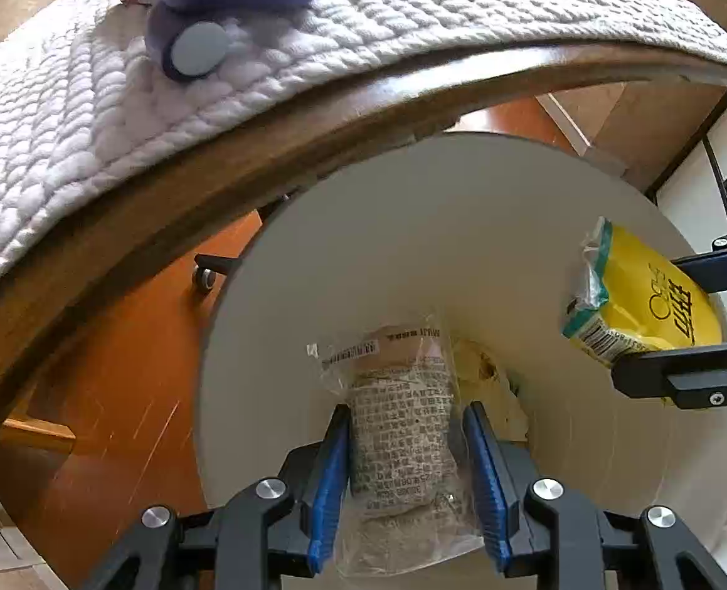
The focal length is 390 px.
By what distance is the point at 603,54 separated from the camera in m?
0.076

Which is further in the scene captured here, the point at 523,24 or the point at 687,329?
the point at 687,329

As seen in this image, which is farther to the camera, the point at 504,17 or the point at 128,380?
the point at 128,380

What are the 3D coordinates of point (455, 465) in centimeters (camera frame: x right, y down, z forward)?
(2.4, 4.6, 9.6)

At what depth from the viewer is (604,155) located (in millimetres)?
1031

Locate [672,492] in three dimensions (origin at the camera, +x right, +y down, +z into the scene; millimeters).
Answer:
(157, 100, 131)

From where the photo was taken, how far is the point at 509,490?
7.2 centimetres

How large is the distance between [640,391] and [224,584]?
12.7cm

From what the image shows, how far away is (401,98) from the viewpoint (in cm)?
6.6

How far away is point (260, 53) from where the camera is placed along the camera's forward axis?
6.6 cm

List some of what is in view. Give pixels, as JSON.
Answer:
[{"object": "clear printed plastic wrapper", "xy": [401, 418]}, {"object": "white round bin", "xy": [409, 217]}, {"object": "quilted white cloth", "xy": [34, 124]}]

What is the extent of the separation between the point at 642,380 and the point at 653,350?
10mm

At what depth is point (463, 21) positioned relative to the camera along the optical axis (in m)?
0.072

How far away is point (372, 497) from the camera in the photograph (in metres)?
0.094

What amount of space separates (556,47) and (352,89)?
56 millimetres

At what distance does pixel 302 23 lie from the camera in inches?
2.78

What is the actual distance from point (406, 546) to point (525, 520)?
0.125 ft

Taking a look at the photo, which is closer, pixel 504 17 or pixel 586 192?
pixel 504 17
